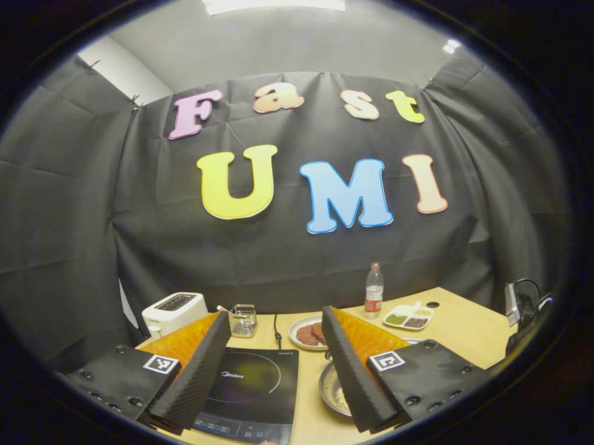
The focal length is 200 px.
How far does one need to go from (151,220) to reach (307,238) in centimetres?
70.4

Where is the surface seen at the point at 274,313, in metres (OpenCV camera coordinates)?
(-0.085, 0.431, 0.744)

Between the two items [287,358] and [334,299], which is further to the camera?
[334,299]

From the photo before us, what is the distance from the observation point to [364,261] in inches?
30.03

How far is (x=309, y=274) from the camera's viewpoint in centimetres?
75.7

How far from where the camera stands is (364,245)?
768 millimetres

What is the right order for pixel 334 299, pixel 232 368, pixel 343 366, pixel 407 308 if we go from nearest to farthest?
pixel 343 366 → pixel 232 368 → pixel 407 308 → pixel 334 299

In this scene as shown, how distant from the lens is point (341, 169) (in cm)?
79.7

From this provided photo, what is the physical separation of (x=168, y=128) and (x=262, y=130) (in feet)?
1.728

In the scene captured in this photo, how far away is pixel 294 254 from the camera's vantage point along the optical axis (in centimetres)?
75.9

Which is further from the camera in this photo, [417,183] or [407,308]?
[417,183]

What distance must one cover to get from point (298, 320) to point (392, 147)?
93.6 centimetres

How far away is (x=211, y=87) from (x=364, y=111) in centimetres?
87.6

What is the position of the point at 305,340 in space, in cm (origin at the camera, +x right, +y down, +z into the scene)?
(3.8, 40.8, 50.6)

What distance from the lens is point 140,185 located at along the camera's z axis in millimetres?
731

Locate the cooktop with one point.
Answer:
(252,385)

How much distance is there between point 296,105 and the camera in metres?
0.810

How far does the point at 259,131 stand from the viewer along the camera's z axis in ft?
2.611
